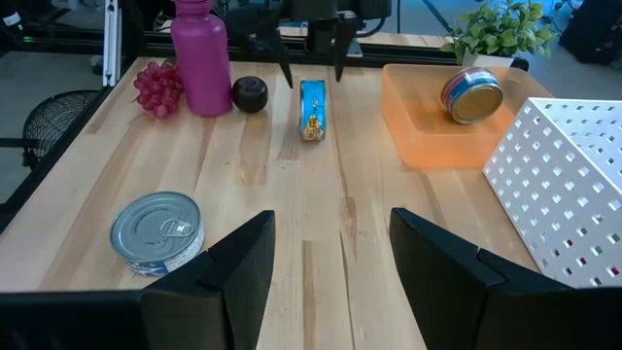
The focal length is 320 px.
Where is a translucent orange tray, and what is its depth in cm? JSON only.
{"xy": [439, 144], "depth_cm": 40.7}
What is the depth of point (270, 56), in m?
0.626
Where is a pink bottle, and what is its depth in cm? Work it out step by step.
Pixel: (197, 28)
Edges: (177, 59), (227, 55)
Size in the image = √((227 - 177)² + (59 - 55)²) = 50 px
Real size ≈ 6.8 cm
Distance = focal length × real size / size in the image = 320 × 6.8 / 50 = 43.5 cm
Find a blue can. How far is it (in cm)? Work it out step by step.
Pixel: (312, 87)
Edges: (312, 81), (312, 140)
Size in the image = 140 - 81 = 59 px
Real size ≈ 8.0 cm
Distance = focal length × real size / size in the image = 320 × 8.0 / 59 = 43.4 cm
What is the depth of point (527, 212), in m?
0.358
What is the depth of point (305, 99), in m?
0.414
